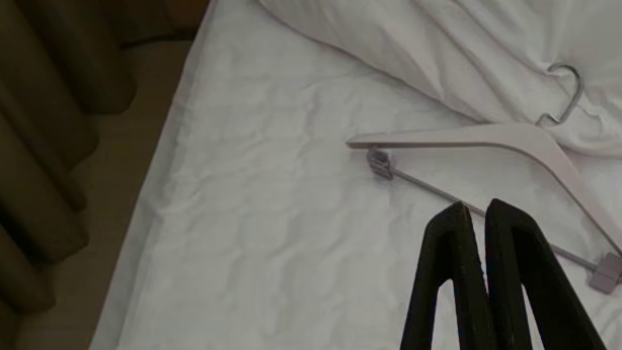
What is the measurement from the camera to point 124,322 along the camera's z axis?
2.638 feet

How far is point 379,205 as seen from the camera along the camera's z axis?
0.867 m

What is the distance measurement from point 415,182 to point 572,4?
0.300 m

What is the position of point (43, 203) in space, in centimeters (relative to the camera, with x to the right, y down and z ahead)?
(-58.0, 7.0, 156.2)

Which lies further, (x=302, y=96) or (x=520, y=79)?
(x=302, y=96)

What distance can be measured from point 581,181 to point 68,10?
1.377 meters

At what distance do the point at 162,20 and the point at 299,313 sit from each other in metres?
1.477

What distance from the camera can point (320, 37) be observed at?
1.071 meters

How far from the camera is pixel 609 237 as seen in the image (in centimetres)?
76.1

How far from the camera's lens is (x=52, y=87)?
169.6cm

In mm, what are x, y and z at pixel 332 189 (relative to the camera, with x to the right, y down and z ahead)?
(32, 20, 896)

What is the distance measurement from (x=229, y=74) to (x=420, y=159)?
0.350 meters

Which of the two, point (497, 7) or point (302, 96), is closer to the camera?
point (497, 7)

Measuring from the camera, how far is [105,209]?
1817 millimetres

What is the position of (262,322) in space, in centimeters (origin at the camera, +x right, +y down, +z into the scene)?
(-5.5, 17.2, 77.1)

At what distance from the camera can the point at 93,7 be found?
1.871 m

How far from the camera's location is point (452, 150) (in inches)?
35.92

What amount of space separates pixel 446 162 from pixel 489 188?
7.8 cm

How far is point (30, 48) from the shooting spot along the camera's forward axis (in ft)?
5.303

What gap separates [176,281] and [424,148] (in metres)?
0.372
